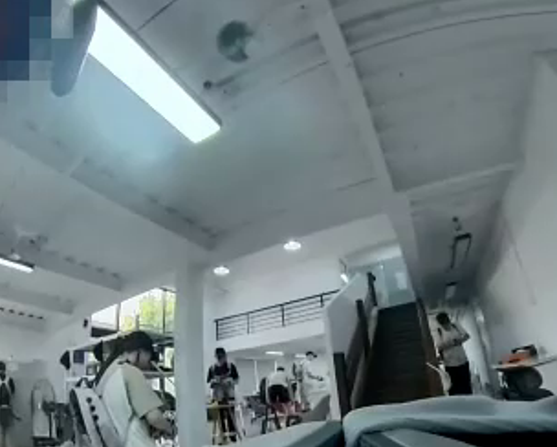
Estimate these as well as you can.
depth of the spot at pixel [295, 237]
Around 287.2 centimetres
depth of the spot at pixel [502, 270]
Around 295.6 centimetres
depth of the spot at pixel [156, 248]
Around 342.4 centimetres
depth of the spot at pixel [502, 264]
Around 293.6 centimetres
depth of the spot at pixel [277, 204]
Around 286.6 centimetres
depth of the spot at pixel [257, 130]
Around 209.2 centimetres
